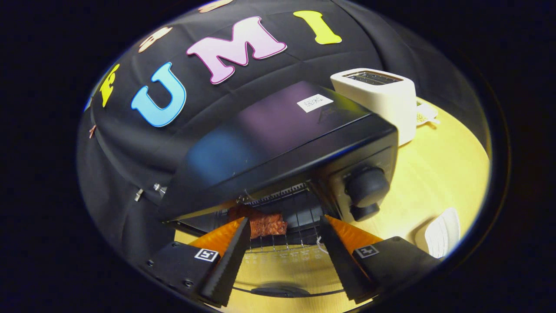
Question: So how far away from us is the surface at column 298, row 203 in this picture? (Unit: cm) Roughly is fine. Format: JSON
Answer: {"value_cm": 27}

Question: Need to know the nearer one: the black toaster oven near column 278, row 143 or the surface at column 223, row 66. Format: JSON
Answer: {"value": "black toaster oven near column 278, row 143"}

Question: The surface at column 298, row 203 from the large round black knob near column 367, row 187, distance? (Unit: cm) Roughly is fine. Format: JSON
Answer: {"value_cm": 20}

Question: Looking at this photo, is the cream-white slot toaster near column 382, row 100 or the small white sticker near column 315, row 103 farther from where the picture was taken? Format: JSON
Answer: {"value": "cream-white slot toaster"}

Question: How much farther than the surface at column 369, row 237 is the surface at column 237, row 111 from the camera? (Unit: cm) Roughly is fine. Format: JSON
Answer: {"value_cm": 48}

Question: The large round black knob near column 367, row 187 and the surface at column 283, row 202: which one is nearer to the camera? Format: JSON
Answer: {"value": "large round black knob near column 367, row 187"}

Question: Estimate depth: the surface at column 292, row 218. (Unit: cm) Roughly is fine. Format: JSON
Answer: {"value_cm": 26}

